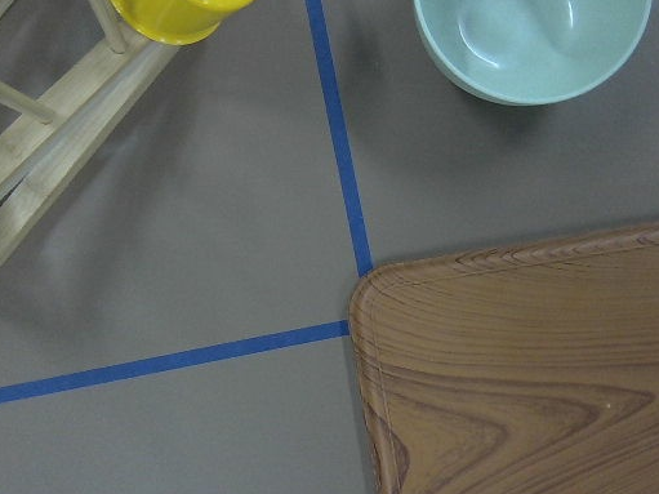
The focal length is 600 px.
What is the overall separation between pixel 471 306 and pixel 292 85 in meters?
0.183

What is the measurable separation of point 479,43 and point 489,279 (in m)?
0.152

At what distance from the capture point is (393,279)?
38.2 centimetres

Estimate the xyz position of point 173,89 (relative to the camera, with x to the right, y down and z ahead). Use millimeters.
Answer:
(-102, -103, 390)

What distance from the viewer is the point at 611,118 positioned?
1.319 feet

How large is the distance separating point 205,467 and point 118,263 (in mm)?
144

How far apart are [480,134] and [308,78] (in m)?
0.118

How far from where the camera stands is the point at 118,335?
38.3 cm

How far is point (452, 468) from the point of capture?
38.3 centimetres

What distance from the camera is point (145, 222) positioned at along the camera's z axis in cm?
38.6

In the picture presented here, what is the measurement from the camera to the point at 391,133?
39.6 cm

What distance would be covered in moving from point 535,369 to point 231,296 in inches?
7.87

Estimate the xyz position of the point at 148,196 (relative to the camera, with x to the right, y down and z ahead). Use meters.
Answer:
(-0.118, -0.033, 0.387)

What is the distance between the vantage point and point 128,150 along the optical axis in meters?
0.387

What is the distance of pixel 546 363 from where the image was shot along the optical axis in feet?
1.266

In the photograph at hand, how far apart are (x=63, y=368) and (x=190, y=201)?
0.446 feet

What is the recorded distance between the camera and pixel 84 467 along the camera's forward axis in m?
0.380

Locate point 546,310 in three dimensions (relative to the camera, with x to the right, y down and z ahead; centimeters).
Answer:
(13.7, 4.0, 38.6)
